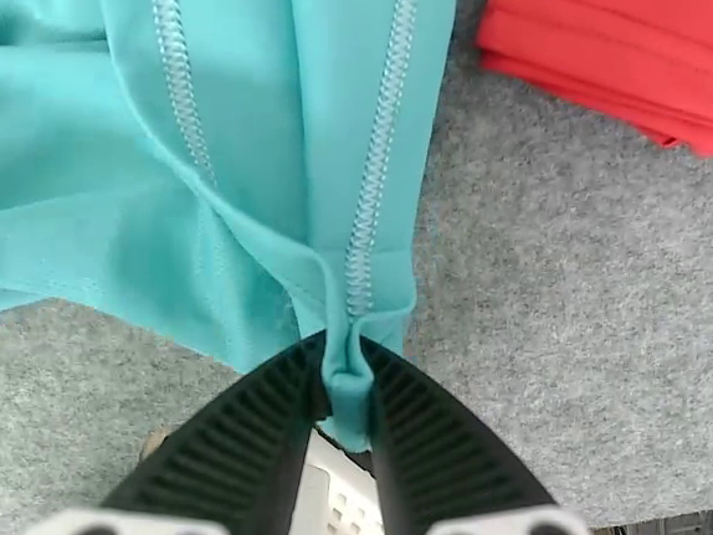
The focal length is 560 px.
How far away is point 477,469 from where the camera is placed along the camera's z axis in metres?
0.089

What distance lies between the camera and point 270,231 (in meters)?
0.155

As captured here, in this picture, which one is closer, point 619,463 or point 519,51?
point 519,51

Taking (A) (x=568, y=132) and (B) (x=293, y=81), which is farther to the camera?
(A) (x=568, y=132)

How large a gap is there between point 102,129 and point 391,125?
3.34 inches

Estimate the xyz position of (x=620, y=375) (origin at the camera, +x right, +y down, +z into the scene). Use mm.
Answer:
(105, 43, 219)

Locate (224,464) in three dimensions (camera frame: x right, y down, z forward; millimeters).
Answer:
(-21, 31, 91)

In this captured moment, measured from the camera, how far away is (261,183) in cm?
16.2

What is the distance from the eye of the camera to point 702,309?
0.675 feet

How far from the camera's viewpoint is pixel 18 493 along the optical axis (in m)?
0.260

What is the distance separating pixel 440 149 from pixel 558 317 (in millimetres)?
80

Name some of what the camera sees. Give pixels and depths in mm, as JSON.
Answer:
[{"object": "red shirt", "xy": [646, 58], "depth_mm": 143}]

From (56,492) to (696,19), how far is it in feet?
0.987

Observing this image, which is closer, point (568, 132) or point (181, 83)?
point (181, 83)

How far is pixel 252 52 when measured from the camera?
0.154 meters

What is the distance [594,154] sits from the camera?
184mm

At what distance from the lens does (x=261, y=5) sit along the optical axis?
5.91 inches

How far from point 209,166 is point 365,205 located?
45 mm
